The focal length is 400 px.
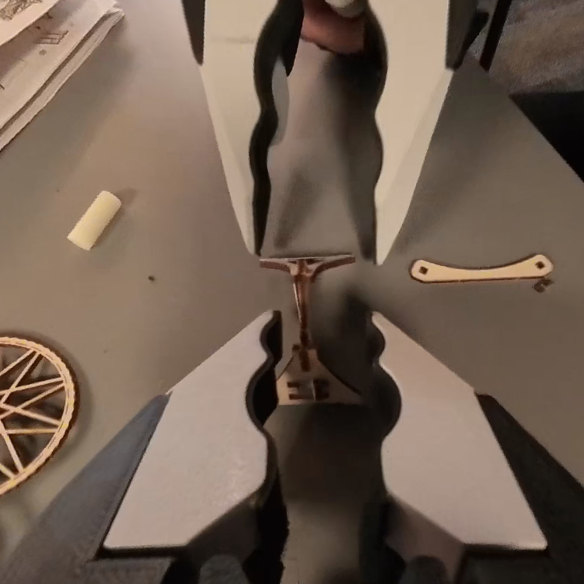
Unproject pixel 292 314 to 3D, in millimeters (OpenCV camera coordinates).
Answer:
(1, 11, 165)

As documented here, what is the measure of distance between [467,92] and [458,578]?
0.221 m

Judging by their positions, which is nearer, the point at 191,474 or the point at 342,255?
the point at 191,474

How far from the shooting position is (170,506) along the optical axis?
6.6 cm

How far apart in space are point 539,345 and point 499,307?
0.021 meters

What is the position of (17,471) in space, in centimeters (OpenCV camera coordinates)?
(-9.3, 6.3, 13.8)

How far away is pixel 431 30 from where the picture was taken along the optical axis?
13.3 centimetres

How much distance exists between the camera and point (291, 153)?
206 millimetres

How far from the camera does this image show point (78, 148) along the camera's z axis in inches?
8.82

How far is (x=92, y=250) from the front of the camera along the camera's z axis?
19.3 cm

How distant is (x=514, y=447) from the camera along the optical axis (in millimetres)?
73

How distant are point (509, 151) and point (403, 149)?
0.276ft

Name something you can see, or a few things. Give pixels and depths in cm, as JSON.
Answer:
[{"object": "grey tabletop", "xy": [162, 318], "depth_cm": 17.2}, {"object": "flat curved wooden link", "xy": [480, 270], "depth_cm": 16.0}, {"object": "small wooden sub-assembly", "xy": [306, 333], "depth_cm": 15.2}, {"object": "pale cylinder", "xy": [95, 221], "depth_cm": 19.1}]

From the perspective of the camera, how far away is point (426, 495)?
2.52 inches

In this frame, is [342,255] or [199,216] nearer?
[342,255]

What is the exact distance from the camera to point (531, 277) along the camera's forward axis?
0.514 ft

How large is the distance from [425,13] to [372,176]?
0.068 meters
